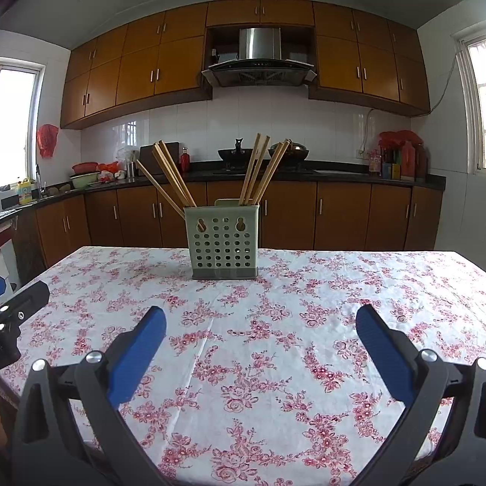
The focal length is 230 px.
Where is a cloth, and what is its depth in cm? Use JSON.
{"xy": [261, 388], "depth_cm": 20.7}
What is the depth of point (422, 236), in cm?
159.8
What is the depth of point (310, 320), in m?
0.315
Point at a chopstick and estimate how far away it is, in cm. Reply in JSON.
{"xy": [253, 156], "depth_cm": 32.2}
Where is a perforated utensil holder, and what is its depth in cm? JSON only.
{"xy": [224, 231], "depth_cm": 39.6}
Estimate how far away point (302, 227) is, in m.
1.591
